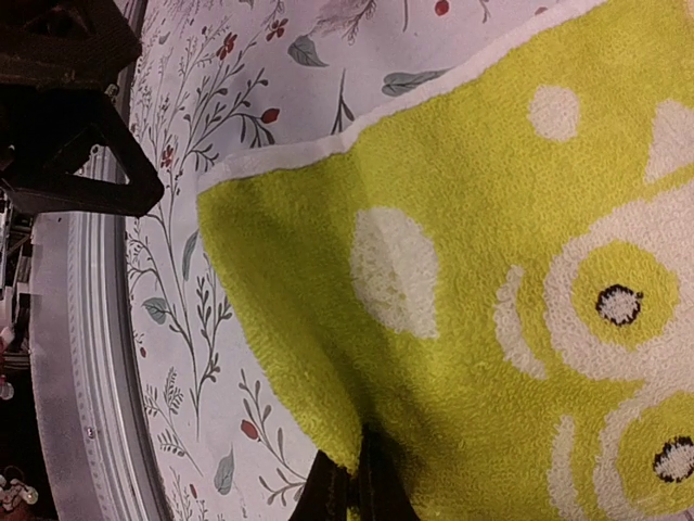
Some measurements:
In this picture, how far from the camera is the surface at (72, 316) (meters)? I'd estimate 0.301 m.
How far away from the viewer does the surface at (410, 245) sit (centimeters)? 9.1 cm, roughly.
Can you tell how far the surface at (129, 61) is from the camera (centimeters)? 7.1 cm, roughly.
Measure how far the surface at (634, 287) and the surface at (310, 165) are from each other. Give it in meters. Close to 0.089 m.
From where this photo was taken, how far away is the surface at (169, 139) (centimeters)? 20.8 cm from the camera.
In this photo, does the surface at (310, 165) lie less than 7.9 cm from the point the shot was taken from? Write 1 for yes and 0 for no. 0
